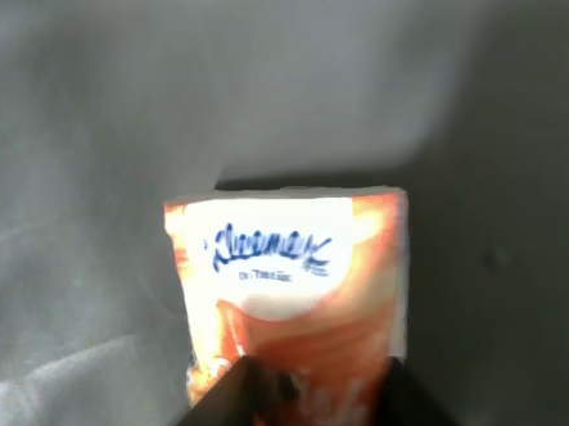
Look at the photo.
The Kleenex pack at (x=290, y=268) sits 3.3 cm from the gripper's fingertips.
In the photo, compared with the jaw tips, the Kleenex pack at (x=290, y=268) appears higher.
